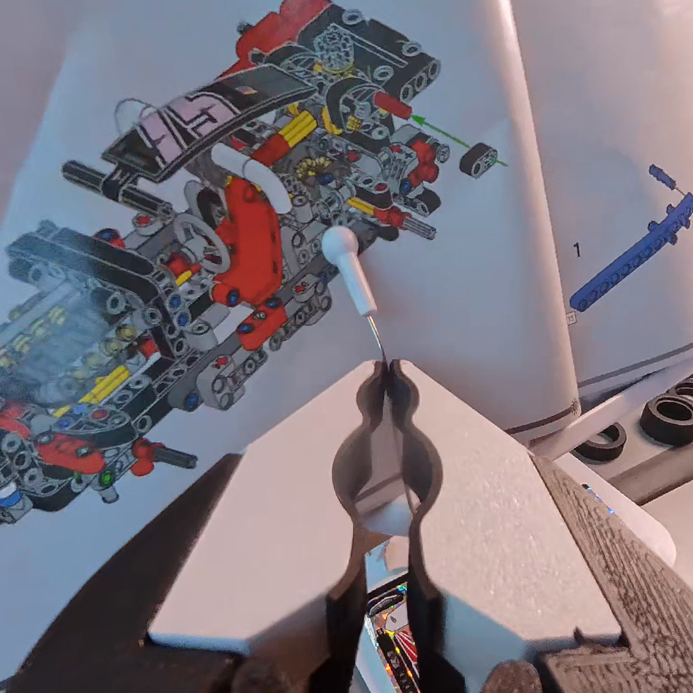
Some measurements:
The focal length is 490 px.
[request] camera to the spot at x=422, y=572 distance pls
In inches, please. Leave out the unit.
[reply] 2.7
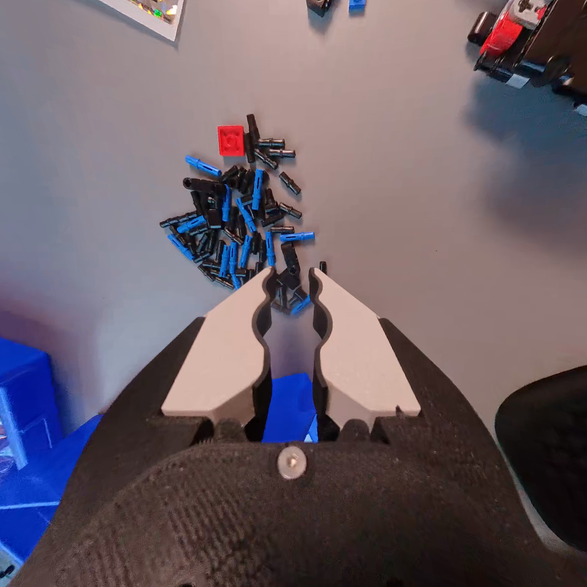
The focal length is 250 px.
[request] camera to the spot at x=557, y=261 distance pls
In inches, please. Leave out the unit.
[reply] 5.9
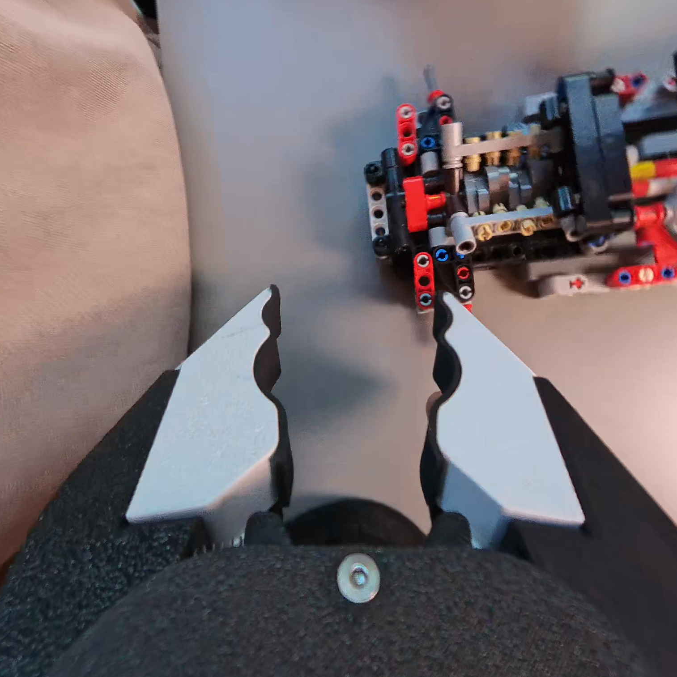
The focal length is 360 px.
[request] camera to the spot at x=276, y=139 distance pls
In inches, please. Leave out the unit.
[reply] 7.3
